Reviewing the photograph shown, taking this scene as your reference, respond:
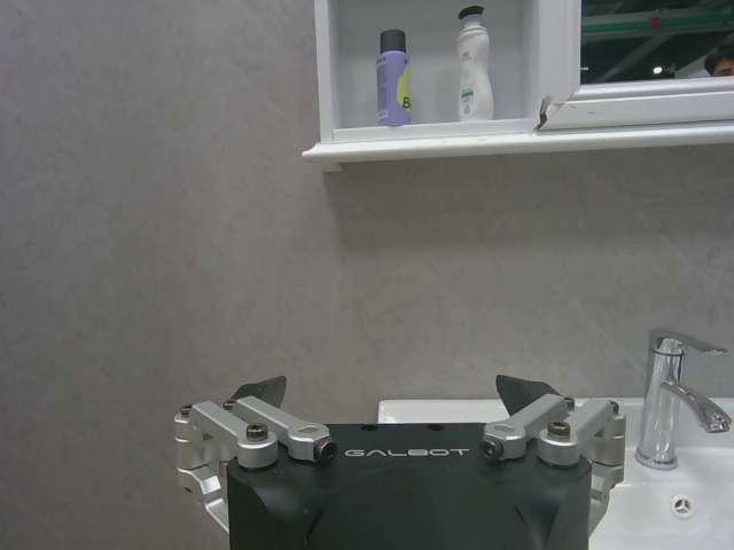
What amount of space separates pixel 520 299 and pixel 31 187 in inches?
31.25

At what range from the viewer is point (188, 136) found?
27.14 inches

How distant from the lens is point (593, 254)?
65.2 centimetres

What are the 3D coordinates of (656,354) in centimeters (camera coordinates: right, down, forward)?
(37.7, 9.9, 58.1)

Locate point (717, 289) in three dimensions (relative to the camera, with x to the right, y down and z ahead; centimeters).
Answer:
(50.6, 1.4, 64.2)

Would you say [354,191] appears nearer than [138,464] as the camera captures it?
Yes

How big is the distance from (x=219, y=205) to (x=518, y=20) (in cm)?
51.5

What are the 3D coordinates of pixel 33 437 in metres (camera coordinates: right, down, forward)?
(-0.583, 0.276, 0.774)

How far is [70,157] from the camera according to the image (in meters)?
0.709

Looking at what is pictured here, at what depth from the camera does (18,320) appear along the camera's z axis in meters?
0.748

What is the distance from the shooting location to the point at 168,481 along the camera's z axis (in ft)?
2.512

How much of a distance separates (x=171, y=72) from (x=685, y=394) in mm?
837

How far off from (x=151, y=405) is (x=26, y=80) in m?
0.555

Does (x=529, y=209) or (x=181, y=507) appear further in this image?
(x=181, y=507)

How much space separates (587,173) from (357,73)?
0.367m

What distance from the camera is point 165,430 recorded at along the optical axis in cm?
75.4

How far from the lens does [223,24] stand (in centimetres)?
66.7

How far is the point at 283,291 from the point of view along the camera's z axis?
705 mm

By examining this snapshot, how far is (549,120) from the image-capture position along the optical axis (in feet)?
1.748

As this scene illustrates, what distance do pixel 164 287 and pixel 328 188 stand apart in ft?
1.018
